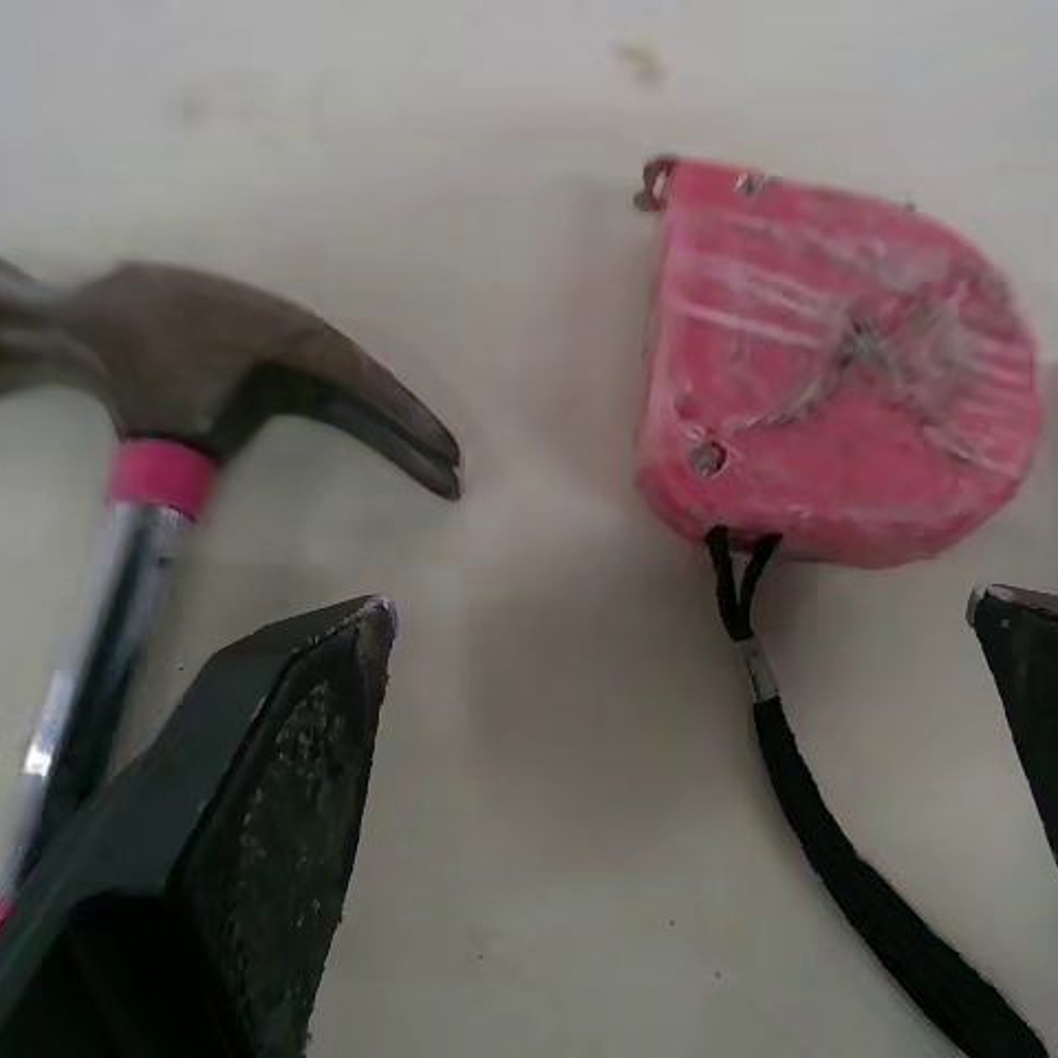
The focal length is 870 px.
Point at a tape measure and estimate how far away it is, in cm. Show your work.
Pixel: (838, 375)
Opposite edges: (646, 359), (1036, 372)
Size in pixels = sqrt((1036 - 646)**2 + (372 - 359)**2) = 390 px
Physical size ~ 5.7 cm
Depth = focal length * physical size / size in pixels = 870 * 5.7 / 390 = 12.7 cm
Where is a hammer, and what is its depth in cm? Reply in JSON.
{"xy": [190, 375], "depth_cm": 10.6}
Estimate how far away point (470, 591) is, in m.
0.114
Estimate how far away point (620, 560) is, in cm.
11.9
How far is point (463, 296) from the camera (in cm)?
13.1
